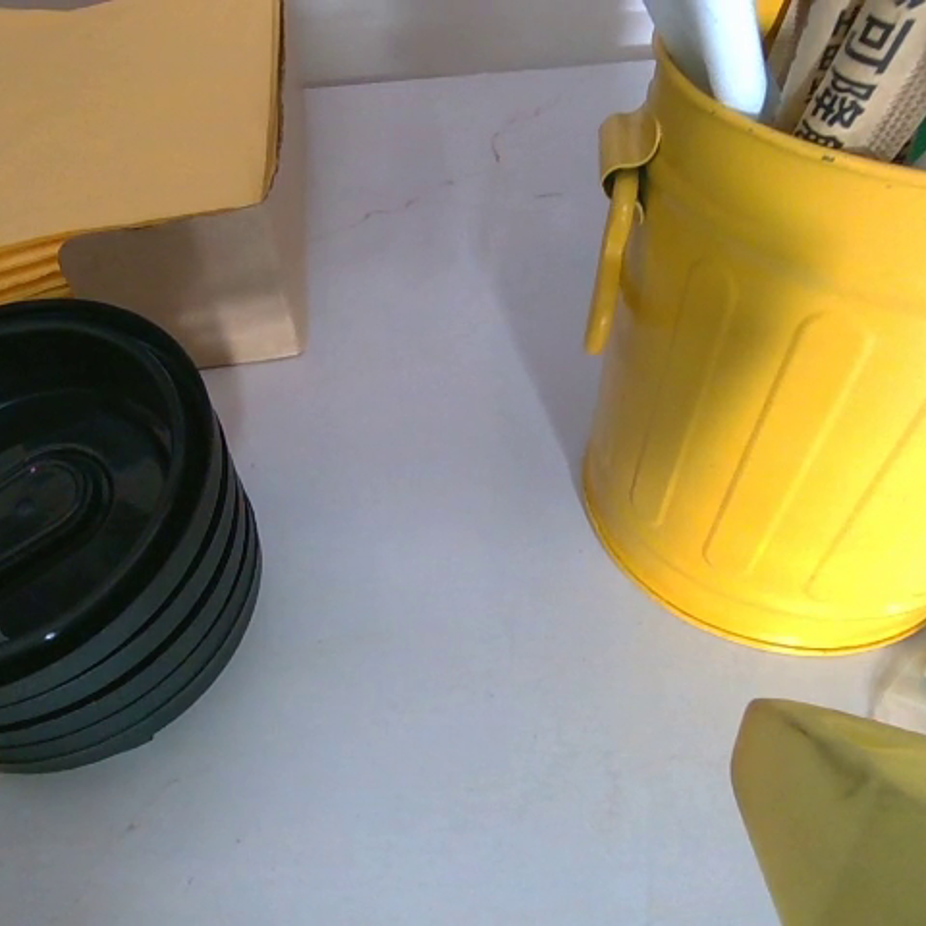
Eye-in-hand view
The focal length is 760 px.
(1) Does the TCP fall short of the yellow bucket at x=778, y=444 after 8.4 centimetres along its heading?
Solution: nope
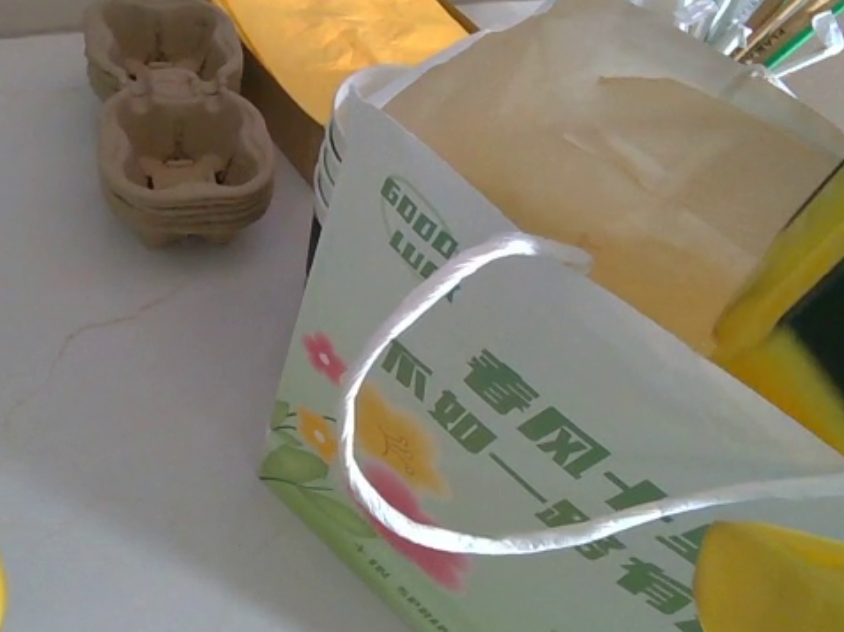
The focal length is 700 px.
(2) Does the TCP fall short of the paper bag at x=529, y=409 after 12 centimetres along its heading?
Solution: nope
